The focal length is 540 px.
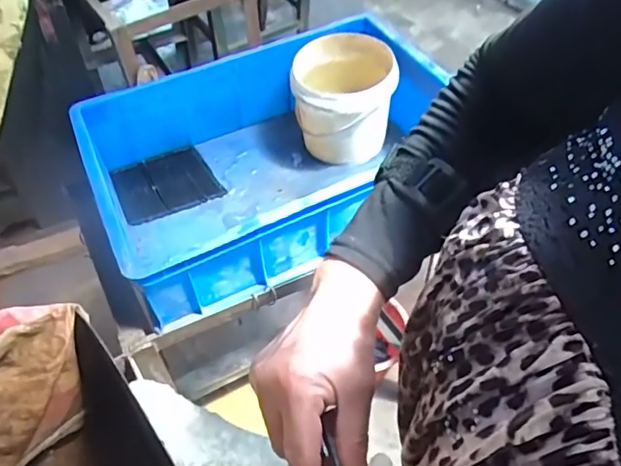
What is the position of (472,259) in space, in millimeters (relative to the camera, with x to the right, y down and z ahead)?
(77, 12, 264)

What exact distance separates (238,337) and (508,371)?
98.8 cm

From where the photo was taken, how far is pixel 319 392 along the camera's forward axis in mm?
319

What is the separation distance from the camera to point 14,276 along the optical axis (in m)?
1.49

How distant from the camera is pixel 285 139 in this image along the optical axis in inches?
37.94

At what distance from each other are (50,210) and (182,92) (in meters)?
0.97

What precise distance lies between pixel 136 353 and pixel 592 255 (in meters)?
0.56

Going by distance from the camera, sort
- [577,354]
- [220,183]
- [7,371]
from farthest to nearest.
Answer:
1. [220,183]
2. [7,371]
3. [577,354]

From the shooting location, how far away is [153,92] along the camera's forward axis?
0.79 meters

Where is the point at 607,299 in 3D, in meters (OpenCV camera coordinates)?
(0.111, 0.025, 0.212)

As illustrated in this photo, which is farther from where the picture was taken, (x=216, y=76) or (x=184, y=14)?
(x=184, y=14)

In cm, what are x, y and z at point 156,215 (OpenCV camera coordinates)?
(-23.8, -2.7, 81.5)

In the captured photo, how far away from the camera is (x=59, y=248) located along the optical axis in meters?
1.51

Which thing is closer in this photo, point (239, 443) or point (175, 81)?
point (239, 443)

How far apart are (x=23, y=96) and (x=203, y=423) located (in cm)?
106.6

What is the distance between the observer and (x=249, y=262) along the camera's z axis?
0.70 m

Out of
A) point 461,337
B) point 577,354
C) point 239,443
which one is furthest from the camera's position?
point 239,443

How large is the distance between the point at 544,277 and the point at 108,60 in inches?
71.36

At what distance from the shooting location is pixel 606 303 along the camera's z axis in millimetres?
212

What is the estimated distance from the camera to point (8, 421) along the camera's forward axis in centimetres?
46.8

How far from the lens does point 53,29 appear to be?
1.24 m

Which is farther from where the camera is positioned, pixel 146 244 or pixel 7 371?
pixel 146 244

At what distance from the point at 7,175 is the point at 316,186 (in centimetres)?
103.1
